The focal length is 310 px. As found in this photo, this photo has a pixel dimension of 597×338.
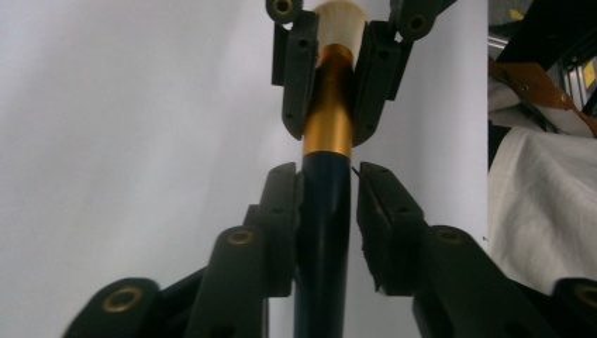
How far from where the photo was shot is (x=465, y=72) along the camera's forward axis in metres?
0.213

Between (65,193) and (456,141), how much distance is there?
0.722ft

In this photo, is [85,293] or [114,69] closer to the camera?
[85,293]

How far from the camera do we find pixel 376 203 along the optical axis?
79mm

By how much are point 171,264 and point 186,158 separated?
54 millimetres

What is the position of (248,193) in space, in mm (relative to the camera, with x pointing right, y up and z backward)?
(-27, -13, -162)

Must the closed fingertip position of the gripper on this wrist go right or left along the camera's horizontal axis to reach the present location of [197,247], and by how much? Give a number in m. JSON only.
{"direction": "left", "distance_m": 0.059}

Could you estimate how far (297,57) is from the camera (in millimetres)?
81

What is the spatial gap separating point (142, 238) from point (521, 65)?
44.6 centimetres

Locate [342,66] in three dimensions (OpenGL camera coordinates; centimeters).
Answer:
(1.4, 3.4, -10.1)

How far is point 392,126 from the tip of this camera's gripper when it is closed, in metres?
0.096

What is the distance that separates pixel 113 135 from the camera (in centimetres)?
16.2

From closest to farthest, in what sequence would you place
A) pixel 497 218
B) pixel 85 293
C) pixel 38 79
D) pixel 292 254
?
pixel 292 254, pixel 85 293, pixel 38 79, pixel 497 218

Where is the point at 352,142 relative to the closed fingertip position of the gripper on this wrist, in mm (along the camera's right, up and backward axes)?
(8, 16, 11)

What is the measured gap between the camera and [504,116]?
0.385 metres

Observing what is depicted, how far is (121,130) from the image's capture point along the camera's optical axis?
16.4cm

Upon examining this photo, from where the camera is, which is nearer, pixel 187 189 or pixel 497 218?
pixel 187 189

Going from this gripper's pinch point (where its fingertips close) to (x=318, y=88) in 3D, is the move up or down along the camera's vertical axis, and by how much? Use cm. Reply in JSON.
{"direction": "up", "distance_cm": 3.4}

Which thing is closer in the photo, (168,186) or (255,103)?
(168,186)

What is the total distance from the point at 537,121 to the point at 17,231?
20.11 inches

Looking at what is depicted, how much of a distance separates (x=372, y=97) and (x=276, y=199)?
4.9 centimetres

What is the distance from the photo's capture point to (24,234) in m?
0.140

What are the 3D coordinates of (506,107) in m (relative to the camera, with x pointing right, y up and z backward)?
(0.264, 0.078, -0.387)

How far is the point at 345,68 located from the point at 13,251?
16.4 cm

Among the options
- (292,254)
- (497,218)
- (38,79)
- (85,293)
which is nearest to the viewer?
(292,254)

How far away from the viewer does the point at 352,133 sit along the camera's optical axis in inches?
3.85

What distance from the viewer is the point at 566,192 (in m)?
0.230
